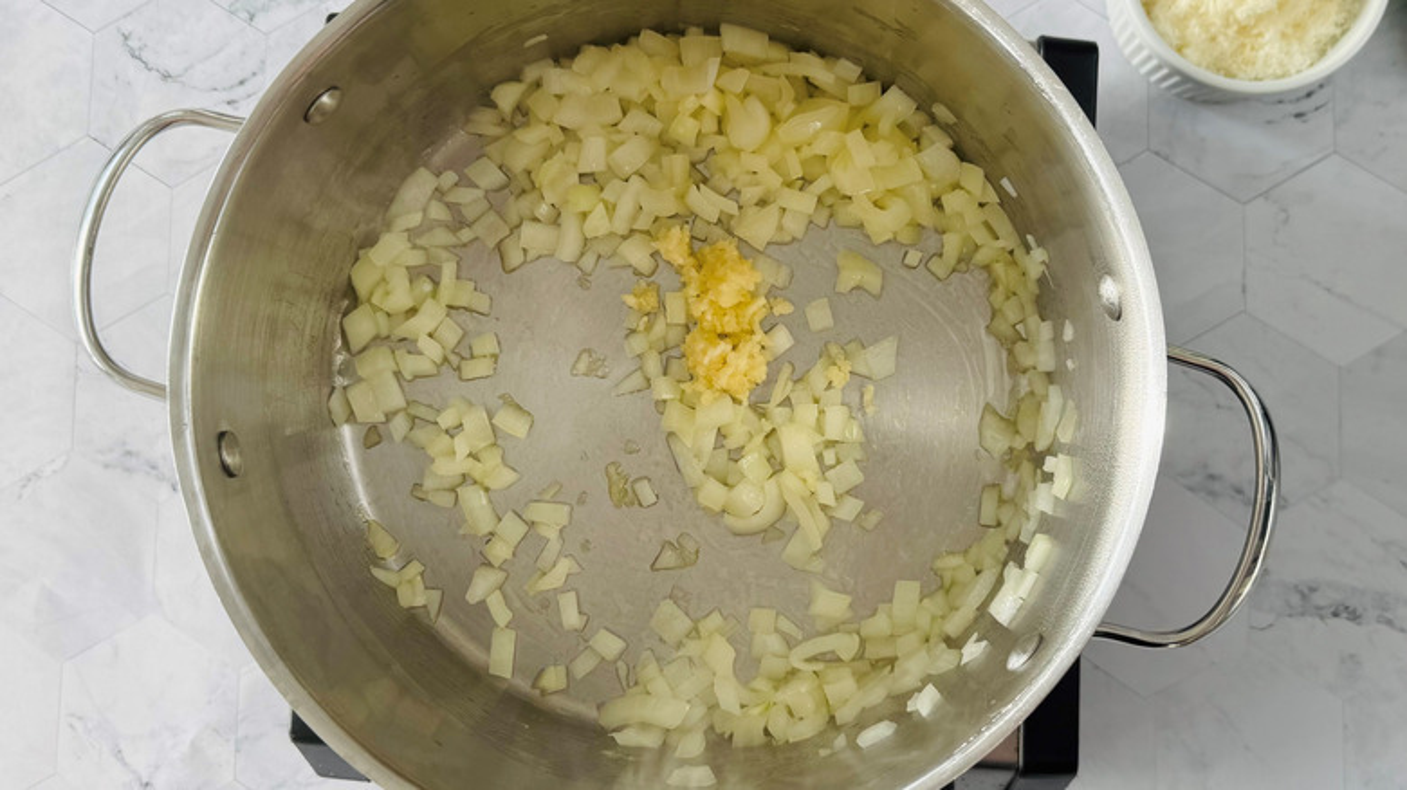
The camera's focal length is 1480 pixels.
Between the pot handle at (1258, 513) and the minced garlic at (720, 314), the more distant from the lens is the minced garlic.
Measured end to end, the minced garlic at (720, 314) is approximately 6 centimeters.
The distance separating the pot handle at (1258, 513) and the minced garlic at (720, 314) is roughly 18 centimeters.
